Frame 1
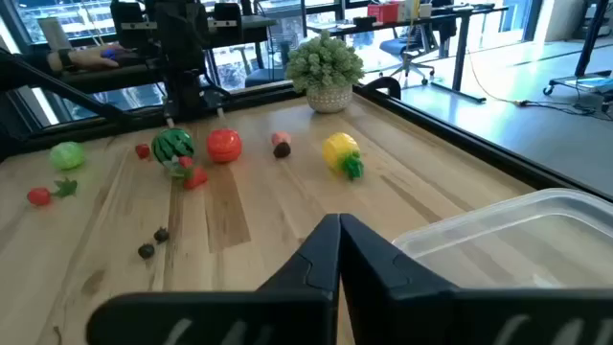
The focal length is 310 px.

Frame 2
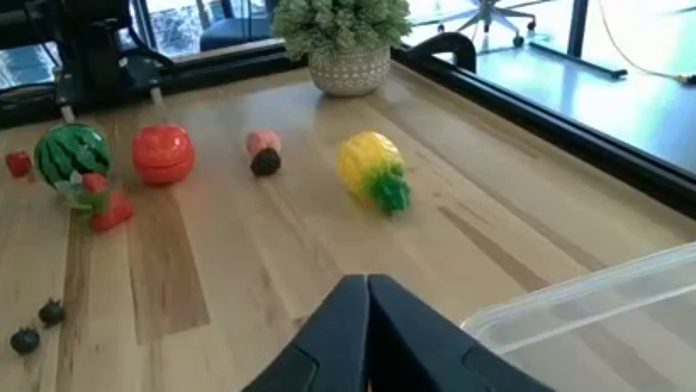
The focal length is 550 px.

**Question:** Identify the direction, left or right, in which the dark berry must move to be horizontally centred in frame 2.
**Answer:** right

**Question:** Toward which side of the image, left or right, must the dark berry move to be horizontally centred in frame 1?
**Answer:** right

